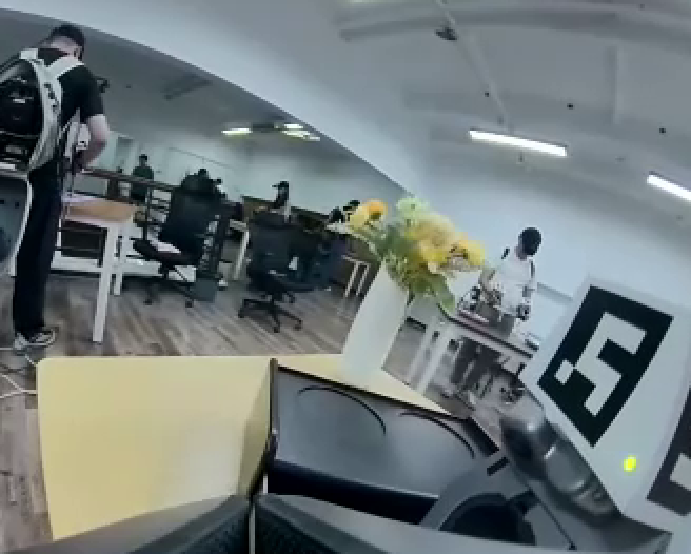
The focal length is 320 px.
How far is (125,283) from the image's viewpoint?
2410 mm

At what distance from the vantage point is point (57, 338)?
4.098ft

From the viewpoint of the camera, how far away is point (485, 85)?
3.957 meters

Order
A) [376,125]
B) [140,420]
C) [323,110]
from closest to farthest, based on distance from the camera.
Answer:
1. [140,420]
2. [323,110]
3. [376,125]

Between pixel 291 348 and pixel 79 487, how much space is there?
242.8 cm

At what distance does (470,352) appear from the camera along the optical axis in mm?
2952

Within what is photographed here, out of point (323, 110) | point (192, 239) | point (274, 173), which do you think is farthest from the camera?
point (274, 173)

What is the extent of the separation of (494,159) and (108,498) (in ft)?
20.120

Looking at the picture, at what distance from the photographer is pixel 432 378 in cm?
320.8

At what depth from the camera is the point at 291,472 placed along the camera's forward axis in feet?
0.541

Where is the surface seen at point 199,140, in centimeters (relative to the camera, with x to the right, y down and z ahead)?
(-223.3, -233.6, 482.0)

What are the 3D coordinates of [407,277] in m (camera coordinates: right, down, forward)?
(0.089, -0.001, 0.475)

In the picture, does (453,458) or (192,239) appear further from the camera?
(192,239)

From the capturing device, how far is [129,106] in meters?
3.955

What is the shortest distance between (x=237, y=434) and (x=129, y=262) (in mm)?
3040

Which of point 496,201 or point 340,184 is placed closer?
point 496,201

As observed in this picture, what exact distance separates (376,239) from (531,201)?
5397 millimetres

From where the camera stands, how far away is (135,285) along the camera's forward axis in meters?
2.460

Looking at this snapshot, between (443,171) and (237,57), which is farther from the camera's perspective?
(443,171)

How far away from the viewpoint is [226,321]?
249.9 centimetres

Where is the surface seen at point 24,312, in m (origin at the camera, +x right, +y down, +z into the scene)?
(-1.420, 0.091, 0.979)

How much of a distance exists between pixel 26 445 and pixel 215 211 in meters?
2.354

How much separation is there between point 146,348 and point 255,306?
56.86 inches
